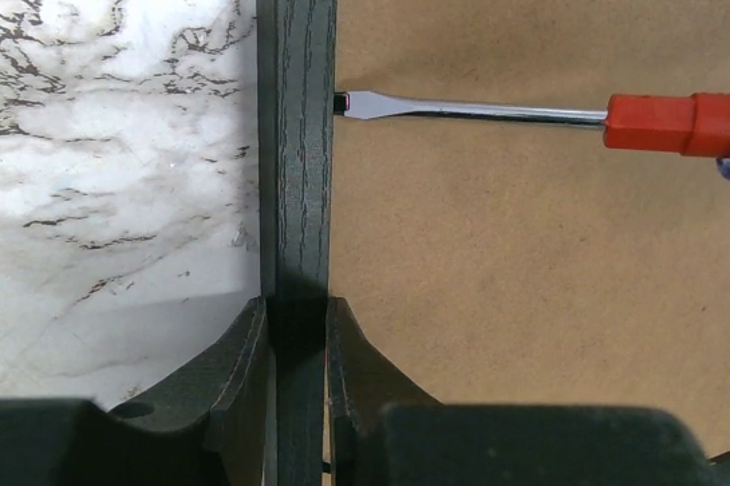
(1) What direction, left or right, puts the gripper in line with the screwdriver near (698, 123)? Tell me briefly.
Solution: For the screwdriver near (698, 123), it's right.
